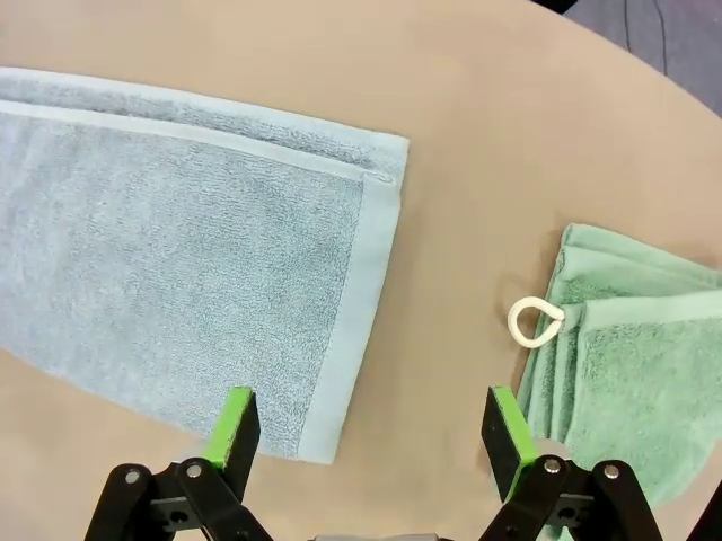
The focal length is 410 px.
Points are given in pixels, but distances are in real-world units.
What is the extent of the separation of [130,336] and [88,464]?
11.5 centimetres

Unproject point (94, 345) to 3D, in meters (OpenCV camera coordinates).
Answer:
(-0.160, 0.041, 0.205)

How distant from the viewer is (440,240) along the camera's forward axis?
0.207 meters

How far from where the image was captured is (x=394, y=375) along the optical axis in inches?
8.58

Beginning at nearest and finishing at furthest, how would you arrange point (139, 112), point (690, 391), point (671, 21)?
1. point (139, 112)
2. point (690, 391)
3. point (671, 21)

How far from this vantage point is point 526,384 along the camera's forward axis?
220mm

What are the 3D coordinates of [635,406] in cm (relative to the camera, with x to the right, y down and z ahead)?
(17.7, 8.4, 21.5)

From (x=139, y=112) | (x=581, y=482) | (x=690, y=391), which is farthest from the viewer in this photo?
(x=690, y=391)

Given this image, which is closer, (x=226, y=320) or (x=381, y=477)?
(x=226, y=320)

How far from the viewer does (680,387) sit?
215 mm

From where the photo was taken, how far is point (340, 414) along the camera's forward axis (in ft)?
0.720

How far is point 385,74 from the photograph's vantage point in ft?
0.628

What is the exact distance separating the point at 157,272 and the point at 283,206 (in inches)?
3.07

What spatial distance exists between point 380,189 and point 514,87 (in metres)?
0.095

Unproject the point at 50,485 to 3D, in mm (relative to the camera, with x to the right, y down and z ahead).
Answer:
(-244, 163, 221)

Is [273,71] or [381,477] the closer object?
[273,71]

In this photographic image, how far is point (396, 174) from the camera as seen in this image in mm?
200

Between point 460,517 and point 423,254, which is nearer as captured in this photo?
point 423,254

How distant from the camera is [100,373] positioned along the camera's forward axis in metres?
0.208

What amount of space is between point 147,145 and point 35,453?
0.803 feet

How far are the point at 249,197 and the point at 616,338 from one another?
0.218 m

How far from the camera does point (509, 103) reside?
0.647ft

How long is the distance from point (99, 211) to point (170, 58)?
93 millimetres
